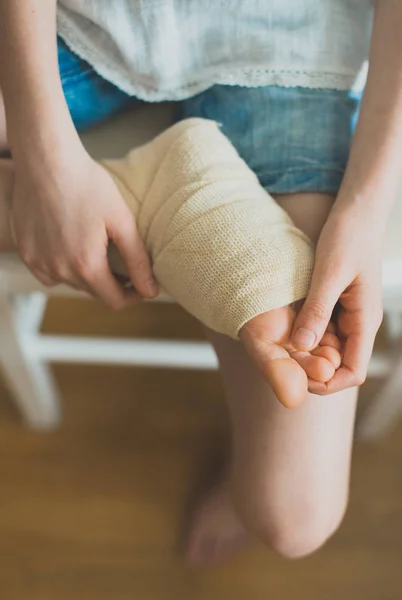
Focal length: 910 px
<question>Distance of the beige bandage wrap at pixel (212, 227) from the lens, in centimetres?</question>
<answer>76.6</answer>
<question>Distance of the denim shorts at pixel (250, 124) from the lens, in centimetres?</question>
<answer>85.2</answer>
